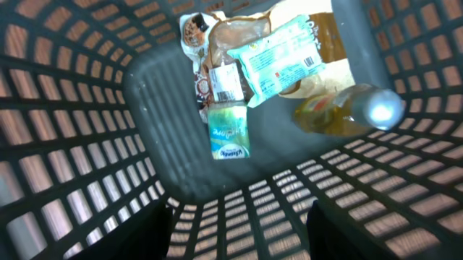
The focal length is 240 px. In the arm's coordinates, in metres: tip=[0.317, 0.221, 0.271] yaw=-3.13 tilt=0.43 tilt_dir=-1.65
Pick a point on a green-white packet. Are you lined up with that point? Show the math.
Green-white packet: at (229, 131)
Going straight down, the gripper lands at: (224, 151)
Gap right in the picture ≈ 0.006 m
Gap up in the picture ≈ 0.026 m
Picture right, in the arm's axes = (cos(yaw), sin(yaw)) = (cos(-3.13), sin(-3.13)) = (-1.000, -0.012)
Picture up, in the arm's axes = (-sin(yaw), cos(yaw)) = (0.012, -1.000)
Move = gap right * picture right + gap up * picture up = 0.006 * (-1.000, -0.012) + 0.026 * (0.012, -1.000) = (-0.006, -0.026) m
New position = tip + move = (0.317, 0.221) + (-0.006, -0.026) = (0.311, 0.195) m
Distance to move = sqrt((-0.006)^2 + (-0.026)^2) = 0.027 m
Lined up (within 0.02 m)? 0.027 >= 0.02, so no
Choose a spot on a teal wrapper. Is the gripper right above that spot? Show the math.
Teal wrapper: at (283, 58)
Going straight down, the gripper lands at: (224, 151)
Gap right in the picture ≈ 0.072 m
Gap up in the picture ≈ 0.119 m
Picture right, in the arm's axes = (cos(yaw), sin(yaw)) = (cos(-3.13), sin(-3.13)) = (-1.000, -0.012)
Picture up, in the arm's axes = (-sin(yaw), cos(yaw)) = (0.012, -1.000)
Move = gap right * picture right + gap up * picture up = 0.072 * (-1.000, -0.012) + 0.119 * (0.012, -1.000) = (-0.071, -0.120) m
New position = tip + move = (0.317, 0.221) + (-0.071, -0.120) = (0.246, 0.101) m
Distance to move = sqrt((-0.071)^2 + (-0.120)^2) = 0.139 m
Lined up (within 0.02 m)? 0.139 >= 0.02, so no
